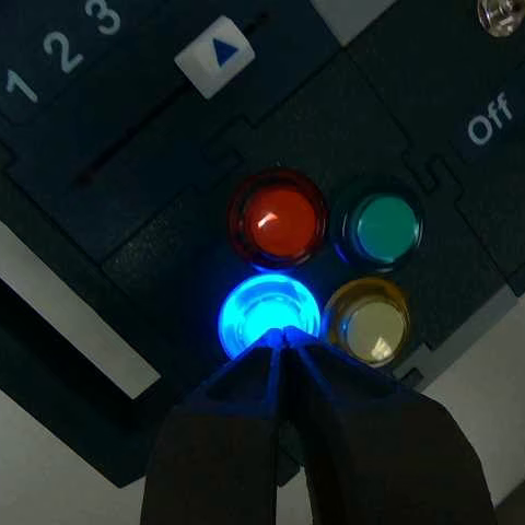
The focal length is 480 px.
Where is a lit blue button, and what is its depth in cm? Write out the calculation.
Position in the image: (267, 310)
Opposite edges: (218, 323), (314, 297)
Apparent size = √((314 - 218)² + (323 - 297)²) = 99 px
True size ≈ 3.1 cm
Depth = focal length × true size / apparent size = 480 × 3.1 / 99 = 15.0 cm
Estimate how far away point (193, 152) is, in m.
0.14
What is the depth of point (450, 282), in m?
0.16
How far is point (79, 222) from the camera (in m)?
0.14
